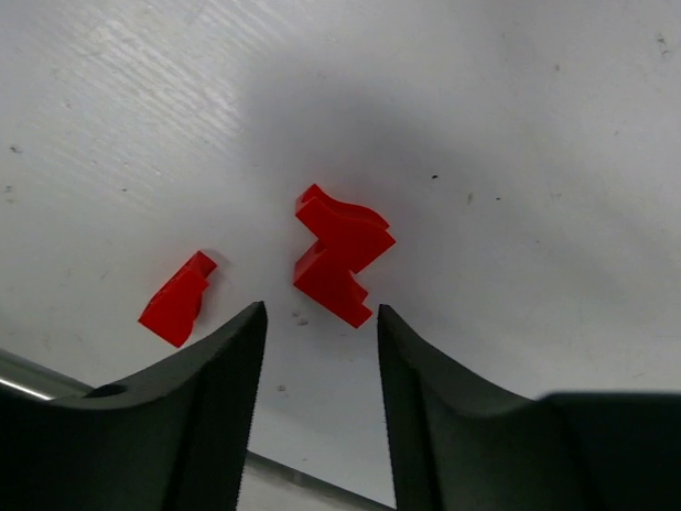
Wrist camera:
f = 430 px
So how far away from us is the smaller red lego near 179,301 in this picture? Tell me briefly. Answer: Somewhere near 0.157 m.
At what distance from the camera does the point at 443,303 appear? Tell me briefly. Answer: Close to 0.180 m.
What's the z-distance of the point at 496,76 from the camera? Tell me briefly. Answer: About 0.140 m from the camera.
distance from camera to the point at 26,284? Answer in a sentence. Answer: It's about 0.166 m away.
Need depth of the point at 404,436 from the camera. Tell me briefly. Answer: Roughly 0.084 m.
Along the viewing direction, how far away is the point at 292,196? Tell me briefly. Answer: 0.155 m, roughly.
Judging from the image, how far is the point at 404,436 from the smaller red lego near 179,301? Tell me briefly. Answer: Approximately 0.105 m.
